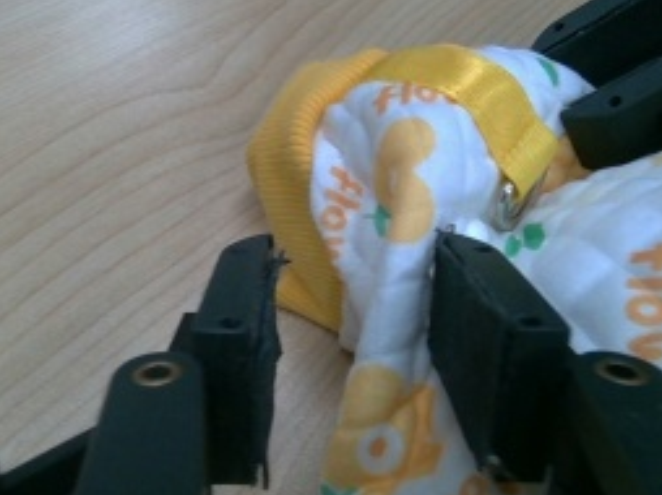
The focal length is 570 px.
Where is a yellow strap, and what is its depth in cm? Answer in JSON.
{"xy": [452, 71], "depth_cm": 12.0}
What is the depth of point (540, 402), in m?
0.069
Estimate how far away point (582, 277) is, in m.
0.083
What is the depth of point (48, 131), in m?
0.182
